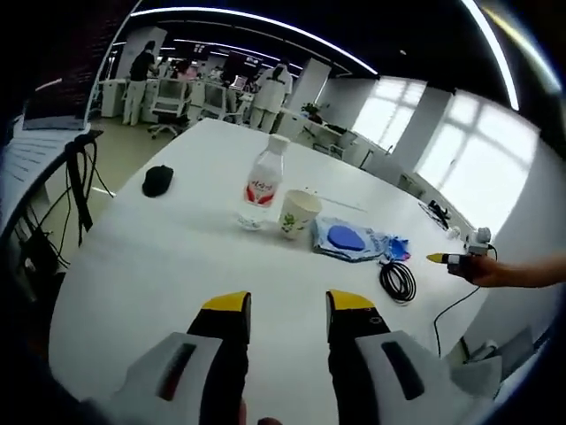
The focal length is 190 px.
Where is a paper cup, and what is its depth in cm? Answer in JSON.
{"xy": [298, 212], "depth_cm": 32.9}
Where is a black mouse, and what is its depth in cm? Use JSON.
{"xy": [157, 181], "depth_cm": 30.3}
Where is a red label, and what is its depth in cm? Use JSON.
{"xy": [263, 181], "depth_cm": 28.7}
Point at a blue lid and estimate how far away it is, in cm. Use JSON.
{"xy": [343, 240], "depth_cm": 41.8}
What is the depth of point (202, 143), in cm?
57.4
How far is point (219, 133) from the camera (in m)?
0.73
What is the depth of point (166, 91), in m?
1.71
